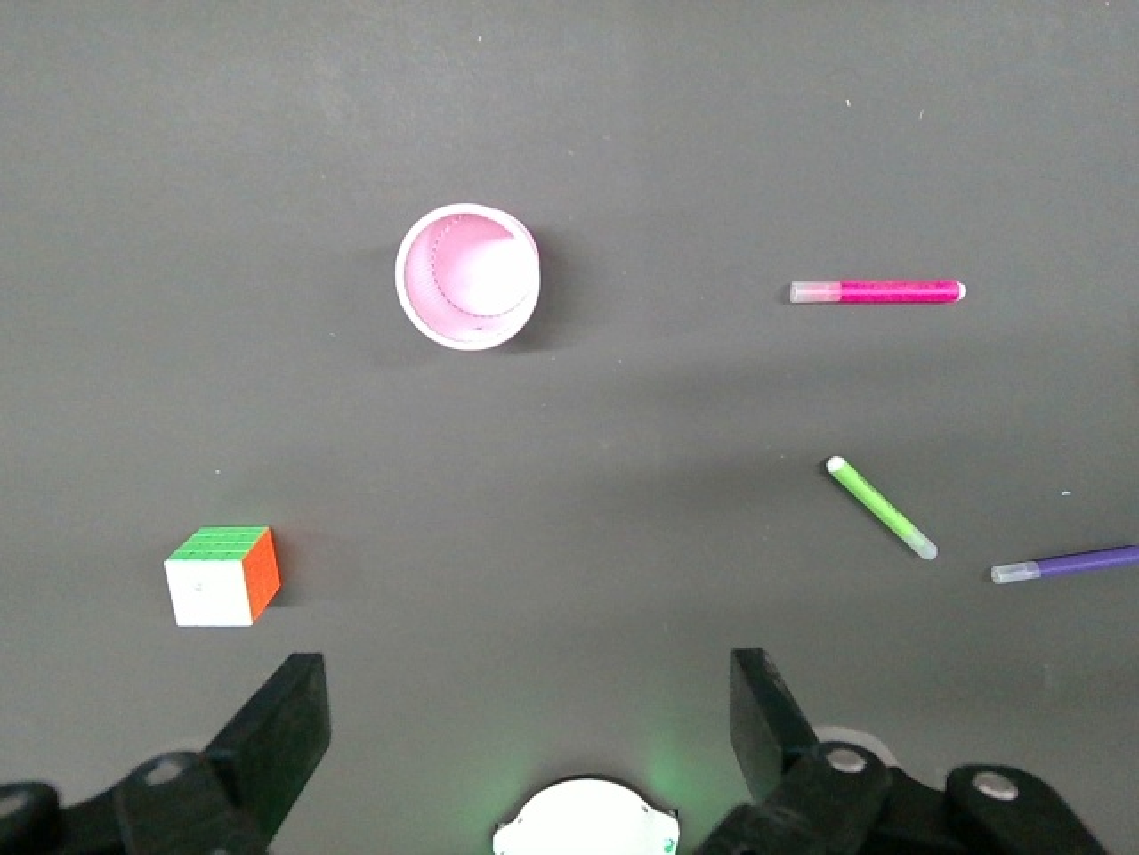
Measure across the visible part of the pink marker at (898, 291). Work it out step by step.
Real size ≈ 13.6 cm
Opposite edges: (791, 291), (965, 291)
Size in the image = 965 - 791 = 174 px
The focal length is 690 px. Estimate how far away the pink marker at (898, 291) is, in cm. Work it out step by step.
Depth = focal length · real size / size in the image = 690 · 13.6 / 174 = 53.9 cm
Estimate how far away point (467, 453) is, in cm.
57.2
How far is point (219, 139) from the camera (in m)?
0.492
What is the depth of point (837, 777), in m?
0.101
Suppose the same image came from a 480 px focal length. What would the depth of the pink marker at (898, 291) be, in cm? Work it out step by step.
Depth = focal length · real size / size in the image = 480 · 13.6 / 174 = 37.5 cm
